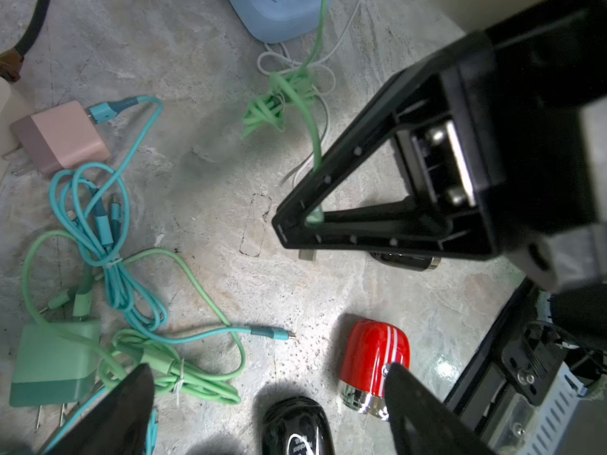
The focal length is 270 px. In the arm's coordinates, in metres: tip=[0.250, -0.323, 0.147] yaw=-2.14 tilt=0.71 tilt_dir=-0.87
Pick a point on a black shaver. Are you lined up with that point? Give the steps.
Black shaver: at (295, 427)
Going straight down, the gripper lands at: (228, 319)
Offset right in the picture ≈ 0.049 m
Offset up in the picture ≈ -0.071 m
Picture right, in the arm's axes = (cos(yaw), sin(yaw)) = (cos(-2.14), sin(-2.14)) = (-0.539, -0.842)
Picture up, in the arm's axes = (-sin(yaw), cos(yaw)) = (0.842, -0.539)
Move = offset right × picture right + offset up × picture up = 0.049 × (-0.539, -0.842) + (-0.071) × (0.842, -0.539) = (-0.086, -0.003) m
Target = tip + move = (0.250, -0.323) + (-0.086, -0.003) = (0.164, -0.326) m
Length of the move = √((-0.086)² + (-0.003)²) = 0.086 m
Lined up (within 0.02 m)? 0.086 ≥ 0.02, so no
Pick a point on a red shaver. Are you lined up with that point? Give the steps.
Red shaver: at (374, 361)
Going straight down, the gripper lands at: (228, 319)
Offset right in the picture ≈ 0.119 m
Offset up in the picture ≈ -0.034 m
Picture right, in the arm's axes = (cos(yaw), sin(yaw)) = (cos(-2.14), sin(-2.14)) = (-0.539, -0.842)
Picture up, in the arm's axes = (-sin(yaw), cos(yaw)) = (0.842, -0.539)
Move = offset right × picture right + offset up × picture up = 0.119 × (-0.539, -0.842) + (-0.034) × (0.842, -0.539) = (-0.093, -0.082) m
Target = tip + move = (0.250, -0.323) + (-0.093, -0.082) = (0.157, -0.405) m
Length of the move = √((-0.093)² + (-0.082)²) = 0.124 m
Lined up (within 0.02 m)? 0.124 ≥ 0.02, so no
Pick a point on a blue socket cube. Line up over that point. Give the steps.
Blue socket cube: at (277, 12)
Going straight down, the gripper lands at: (228, 319)
Offset right in the picture ≈ 0.036 m
Offset up in the picture ≈ 0.258 m
Picture right, in the arm's axes = (cos(yaw), sin(yaw)) = (cos(-2.14), sin(-2.14)) = (-0.539, -0.842)
Picture up, in the arm's axes = (-sin(yaw), cos(yaw)) = (0.842, -0.539)
Move = offset right × picture right + offset up × picture up = 0.036 × (-0.539, -0.842) + 0.258 × (0.842, -0.539) = (0.198, -0.169) m
Target = tip + move = (0.250, -0.323) + (0.198, -0.169) = (0.448, -0.492) m
Length of the move = √(0.198² + (-0.169)²) = 0.260 m
Lined up already (within 0.02 m)? 0.260 ≥ 0.02, so no
